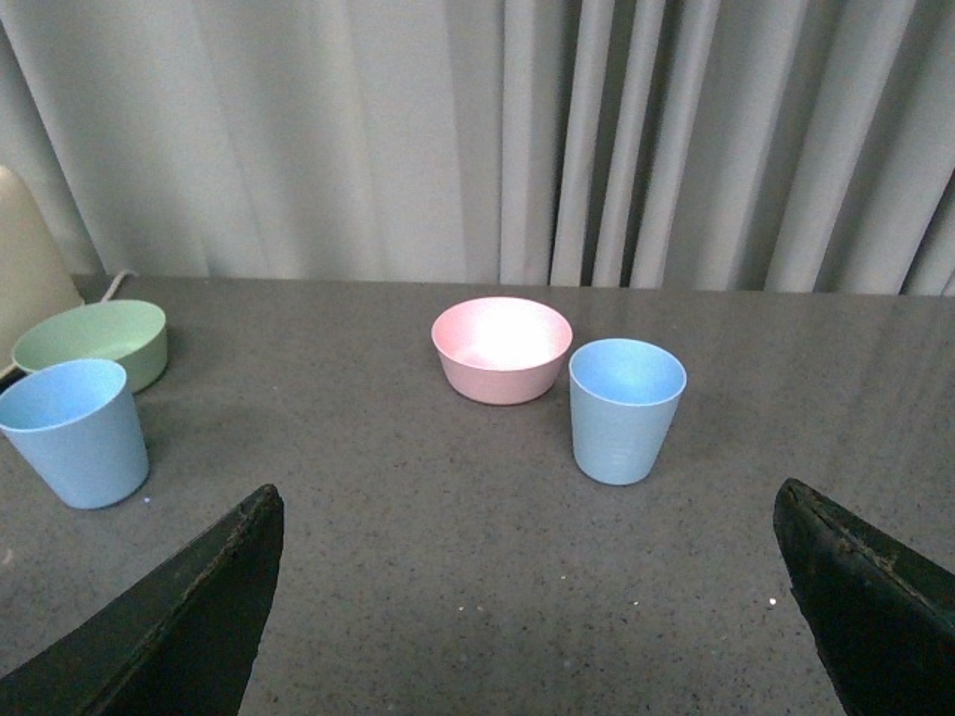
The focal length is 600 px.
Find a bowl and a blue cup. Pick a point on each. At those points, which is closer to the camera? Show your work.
Bowl: pixel (502, 346), depth ≈ 56.0 cm
Blue cup: pixel (628, 384), depth ≈ 43.6 cm
Compare the depths: 43.6 < 56.0
Answer: blue cup
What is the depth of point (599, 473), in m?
0.418
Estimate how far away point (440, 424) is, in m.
0.479
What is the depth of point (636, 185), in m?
0.631
